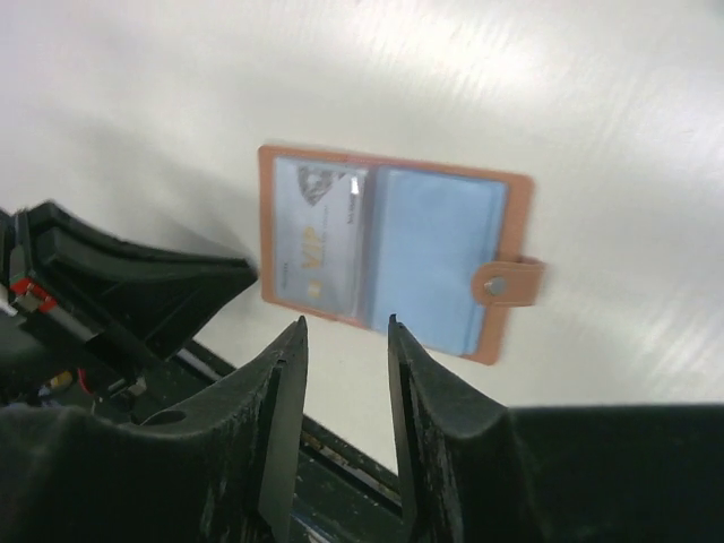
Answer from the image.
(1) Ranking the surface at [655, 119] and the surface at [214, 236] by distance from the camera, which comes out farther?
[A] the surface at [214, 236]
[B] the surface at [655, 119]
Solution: [A]
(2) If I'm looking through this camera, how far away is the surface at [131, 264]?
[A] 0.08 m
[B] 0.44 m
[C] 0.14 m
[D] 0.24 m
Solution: [D]
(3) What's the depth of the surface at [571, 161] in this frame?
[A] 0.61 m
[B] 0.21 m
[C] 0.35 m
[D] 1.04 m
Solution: [B]
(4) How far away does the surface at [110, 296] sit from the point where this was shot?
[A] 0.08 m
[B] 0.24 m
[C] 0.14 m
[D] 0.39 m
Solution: [B]
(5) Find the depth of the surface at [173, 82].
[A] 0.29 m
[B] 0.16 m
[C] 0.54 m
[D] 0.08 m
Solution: [A]
